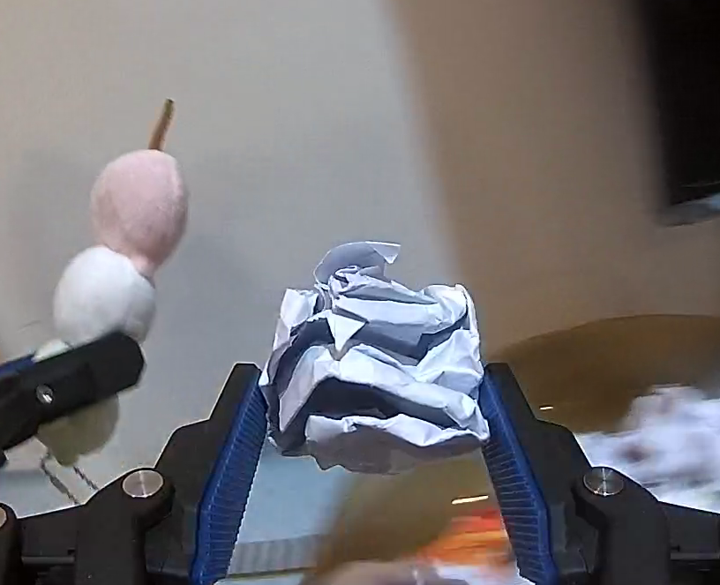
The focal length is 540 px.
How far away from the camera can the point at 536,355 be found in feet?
1.112

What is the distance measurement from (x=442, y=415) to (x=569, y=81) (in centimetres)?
26.9

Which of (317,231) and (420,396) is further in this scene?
(317,231)

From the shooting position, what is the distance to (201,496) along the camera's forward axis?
0.268ft

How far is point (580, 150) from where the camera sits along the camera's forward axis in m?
0.324

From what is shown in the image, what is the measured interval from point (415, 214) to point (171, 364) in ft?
0.704

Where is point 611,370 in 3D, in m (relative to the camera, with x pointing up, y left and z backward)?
(-0.052, -0.157, -0.318)

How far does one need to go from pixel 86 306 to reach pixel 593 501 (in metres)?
0.187

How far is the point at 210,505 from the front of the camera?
8.0cm

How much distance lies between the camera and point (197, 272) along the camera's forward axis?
0.366 meters

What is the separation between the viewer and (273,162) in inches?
13.06

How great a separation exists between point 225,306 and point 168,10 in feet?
0.665

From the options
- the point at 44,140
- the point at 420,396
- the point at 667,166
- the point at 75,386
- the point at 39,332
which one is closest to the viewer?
the point at 420,396

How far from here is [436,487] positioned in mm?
323

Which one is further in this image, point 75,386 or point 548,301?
point 548,301

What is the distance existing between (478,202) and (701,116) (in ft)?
0.517

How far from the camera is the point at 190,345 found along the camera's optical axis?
393 mm

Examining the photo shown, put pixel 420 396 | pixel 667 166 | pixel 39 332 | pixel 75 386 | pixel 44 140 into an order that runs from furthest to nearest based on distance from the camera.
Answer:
pixel 39 332, pixel 44 140, pixel 667 166, pixel 75 386, pixel 420 396

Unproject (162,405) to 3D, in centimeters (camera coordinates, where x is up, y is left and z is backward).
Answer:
(-9.4, 15.9, -41.8)

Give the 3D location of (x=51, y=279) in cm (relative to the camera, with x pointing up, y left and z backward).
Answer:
(0.5, 23.4, -37.1)

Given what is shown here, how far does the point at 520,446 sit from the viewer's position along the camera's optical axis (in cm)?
9.2

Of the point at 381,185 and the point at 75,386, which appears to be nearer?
the point at 75,386

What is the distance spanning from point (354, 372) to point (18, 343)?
40.5 centimetres
